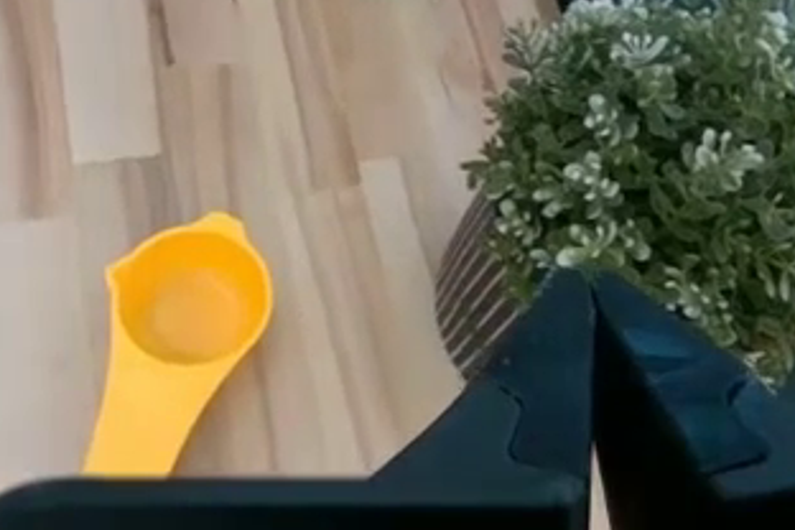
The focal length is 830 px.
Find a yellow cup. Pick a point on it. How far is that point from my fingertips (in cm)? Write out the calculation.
Where the fingertips would meet: at (596, 301), depth ≈ 10.9 cm
Yellow cup: at (192, 286), depth ≈ 38.0 cm
Forward = object depth - fingertip depth = 38.0 - 10.9 = 27.1 cm
Right of the fingertips ≈ -16.0 cm
Down from the fingertips ≈ 4.0 cm
Distance = sqrt(forward^2 + right^2 + down^2) = sqrt(27.1^2 + (-16.0)^2 + 4.0^2) = 31.7 cm
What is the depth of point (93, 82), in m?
0.42
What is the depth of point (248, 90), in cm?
44.9
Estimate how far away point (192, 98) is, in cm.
43.7
